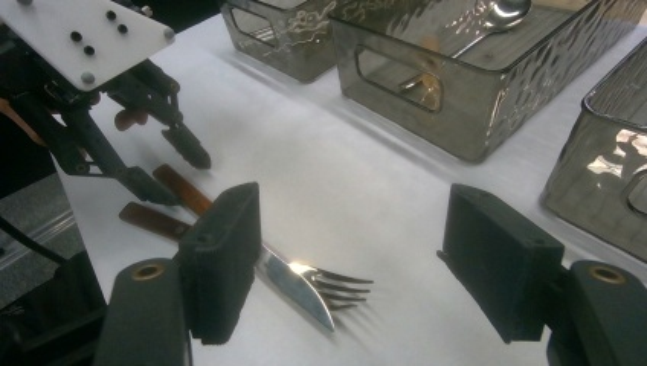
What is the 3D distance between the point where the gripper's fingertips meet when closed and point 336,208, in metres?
0.123

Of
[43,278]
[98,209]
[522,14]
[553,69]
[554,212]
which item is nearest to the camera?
[554,212]

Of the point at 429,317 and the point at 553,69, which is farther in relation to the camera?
the point at 553,69

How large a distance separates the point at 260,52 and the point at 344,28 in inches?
5.90

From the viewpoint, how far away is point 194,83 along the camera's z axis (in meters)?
0.385

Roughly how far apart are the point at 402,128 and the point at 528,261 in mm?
220

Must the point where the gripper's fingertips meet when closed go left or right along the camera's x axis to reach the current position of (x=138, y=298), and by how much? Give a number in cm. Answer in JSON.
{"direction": "left", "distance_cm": 4.1}

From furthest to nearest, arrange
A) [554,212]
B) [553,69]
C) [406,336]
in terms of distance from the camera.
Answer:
[553,69]
[554,212]
[406,336]

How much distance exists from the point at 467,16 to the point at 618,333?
1.344ft

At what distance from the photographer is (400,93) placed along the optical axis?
258 millimetres

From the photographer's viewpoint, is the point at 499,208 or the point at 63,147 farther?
the point at 63,147

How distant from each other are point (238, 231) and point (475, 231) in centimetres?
5.9

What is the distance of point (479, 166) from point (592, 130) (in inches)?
3.36

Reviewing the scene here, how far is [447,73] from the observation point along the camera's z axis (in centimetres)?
20.4

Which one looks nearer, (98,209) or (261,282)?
(261,282)

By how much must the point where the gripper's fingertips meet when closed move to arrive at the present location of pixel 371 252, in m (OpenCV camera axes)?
(0.022, 0.037, 0.096)

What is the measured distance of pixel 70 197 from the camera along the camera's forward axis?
29.0 centimetres

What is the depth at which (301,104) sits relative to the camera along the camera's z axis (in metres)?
0.323

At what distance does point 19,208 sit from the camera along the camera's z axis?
1207 mm

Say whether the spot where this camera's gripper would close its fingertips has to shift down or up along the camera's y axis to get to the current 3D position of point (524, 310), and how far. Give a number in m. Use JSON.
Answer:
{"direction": "down", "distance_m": 0.021}

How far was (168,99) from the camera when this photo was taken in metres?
0.251

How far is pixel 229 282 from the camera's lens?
0.234ft

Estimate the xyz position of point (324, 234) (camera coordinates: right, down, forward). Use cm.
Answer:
(0.1, 3.4, 22.3)

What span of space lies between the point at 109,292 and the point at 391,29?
323 mm

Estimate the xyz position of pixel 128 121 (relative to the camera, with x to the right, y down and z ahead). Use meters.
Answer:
(-0.153, -0.049, 0.260)

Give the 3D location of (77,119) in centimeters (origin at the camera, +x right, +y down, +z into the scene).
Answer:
(-15.2, -3.9, 20.3)

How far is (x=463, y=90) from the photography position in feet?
0.664
